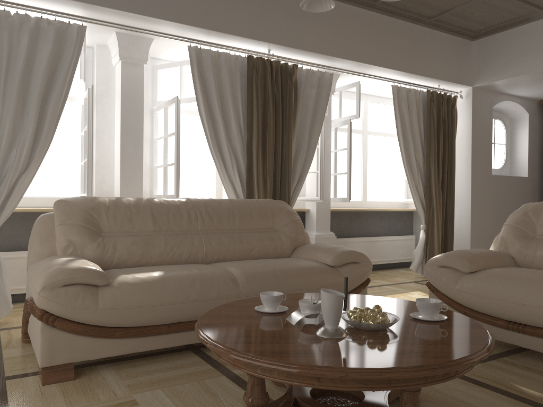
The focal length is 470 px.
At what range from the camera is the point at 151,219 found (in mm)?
3079

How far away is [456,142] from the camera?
591 cm

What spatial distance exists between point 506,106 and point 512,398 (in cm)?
513

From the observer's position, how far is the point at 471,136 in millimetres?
5730

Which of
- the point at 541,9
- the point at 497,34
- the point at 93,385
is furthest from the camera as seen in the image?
the point at 497,34

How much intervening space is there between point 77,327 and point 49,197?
2.30m

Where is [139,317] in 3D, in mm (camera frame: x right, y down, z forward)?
(-674, 582, 2406)

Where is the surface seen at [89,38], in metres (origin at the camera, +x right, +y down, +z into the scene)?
(-1.61, -1.46, 4.15)

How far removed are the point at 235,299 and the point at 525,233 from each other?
200cm

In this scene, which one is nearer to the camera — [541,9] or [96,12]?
[96,12]

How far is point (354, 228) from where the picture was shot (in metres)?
5.94

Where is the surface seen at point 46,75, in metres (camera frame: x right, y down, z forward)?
(-1.63, -0.93, 3.41)

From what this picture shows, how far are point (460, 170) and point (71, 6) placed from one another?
4.64 meters

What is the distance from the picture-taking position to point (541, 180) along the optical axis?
6.53m

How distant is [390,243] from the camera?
613 centimetres

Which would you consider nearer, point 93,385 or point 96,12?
point 93,385

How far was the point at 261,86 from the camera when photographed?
431cm

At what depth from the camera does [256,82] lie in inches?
167

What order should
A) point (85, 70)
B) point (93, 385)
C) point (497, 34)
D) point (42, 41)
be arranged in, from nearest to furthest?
point (93, 385) < point (42, 41) < point (85, 70) < point (497, 34)

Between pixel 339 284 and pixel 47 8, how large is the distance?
2.93 meters

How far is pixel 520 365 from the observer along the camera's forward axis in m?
2.55

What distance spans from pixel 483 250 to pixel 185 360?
2.06m

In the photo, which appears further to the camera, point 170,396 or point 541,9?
point 541,9
